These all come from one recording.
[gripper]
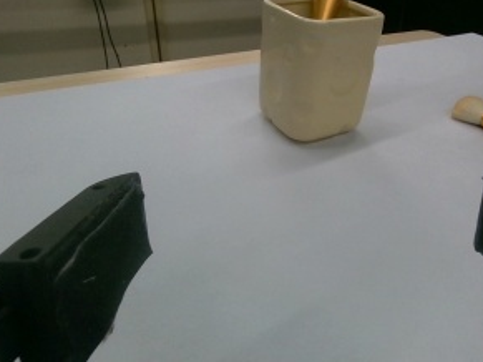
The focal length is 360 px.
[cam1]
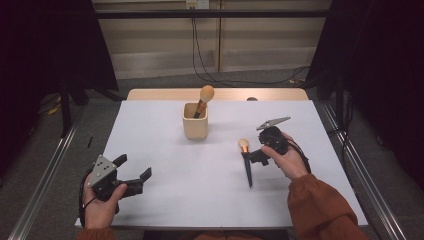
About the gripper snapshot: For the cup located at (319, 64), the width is 9.6 centimetres.
